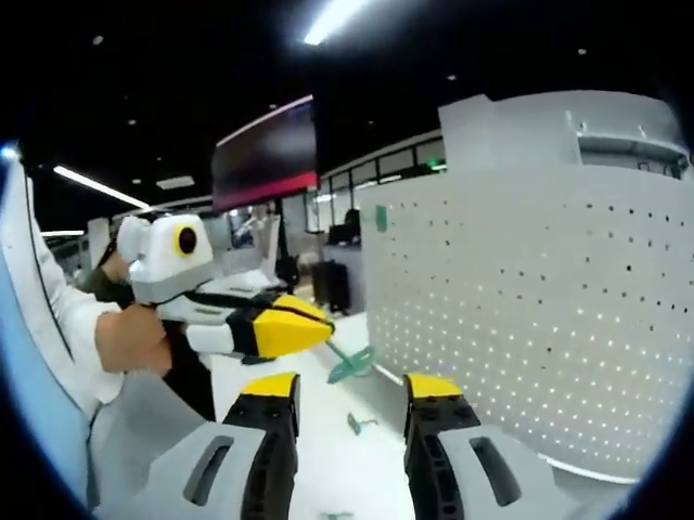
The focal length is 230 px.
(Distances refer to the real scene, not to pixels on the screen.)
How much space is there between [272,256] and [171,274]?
72.3cm

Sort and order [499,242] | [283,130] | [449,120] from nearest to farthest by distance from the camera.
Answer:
[499,242] → [283,130] → [449,120]

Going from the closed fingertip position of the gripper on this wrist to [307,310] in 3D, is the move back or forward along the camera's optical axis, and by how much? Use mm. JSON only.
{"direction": "forward", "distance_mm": 29}

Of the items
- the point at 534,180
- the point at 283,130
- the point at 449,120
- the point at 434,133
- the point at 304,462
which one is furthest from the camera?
the point at 434,133

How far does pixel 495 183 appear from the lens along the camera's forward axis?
0.202 meters

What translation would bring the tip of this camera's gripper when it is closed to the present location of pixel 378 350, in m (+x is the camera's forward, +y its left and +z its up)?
(0.324, -0.046, -0.115)

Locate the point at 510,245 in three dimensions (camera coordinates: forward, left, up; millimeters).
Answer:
(204, -170, 24)

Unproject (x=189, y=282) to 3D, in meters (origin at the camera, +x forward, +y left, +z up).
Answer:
(0.156, 0.134, -0.012)

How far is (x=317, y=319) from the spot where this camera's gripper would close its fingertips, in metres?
0.046

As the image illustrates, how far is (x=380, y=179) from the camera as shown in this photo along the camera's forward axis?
15.017 feet

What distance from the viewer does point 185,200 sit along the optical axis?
467.7cm

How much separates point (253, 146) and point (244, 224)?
4286 millimetres

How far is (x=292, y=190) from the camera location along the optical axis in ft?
2.287

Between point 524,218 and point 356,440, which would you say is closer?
point 524,218

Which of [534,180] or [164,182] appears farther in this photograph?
[164,182]

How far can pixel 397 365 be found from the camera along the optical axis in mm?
408

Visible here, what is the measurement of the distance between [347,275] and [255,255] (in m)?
2.146

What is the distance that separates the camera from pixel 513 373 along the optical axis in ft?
0.686

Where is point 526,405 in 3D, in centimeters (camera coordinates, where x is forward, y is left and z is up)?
(18.8, -22.3, -17.6)

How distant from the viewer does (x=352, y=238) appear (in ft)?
9.768

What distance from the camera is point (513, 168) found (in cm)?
17.9

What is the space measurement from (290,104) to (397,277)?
71.0cm

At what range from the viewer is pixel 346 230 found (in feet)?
9.701

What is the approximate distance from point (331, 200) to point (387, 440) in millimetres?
5374

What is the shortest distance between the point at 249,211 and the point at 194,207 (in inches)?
74.14

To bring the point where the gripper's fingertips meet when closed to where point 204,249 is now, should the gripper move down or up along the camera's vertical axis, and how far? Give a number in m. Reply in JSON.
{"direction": "up", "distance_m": 0.072}

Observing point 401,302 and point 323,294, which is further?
point 323,294
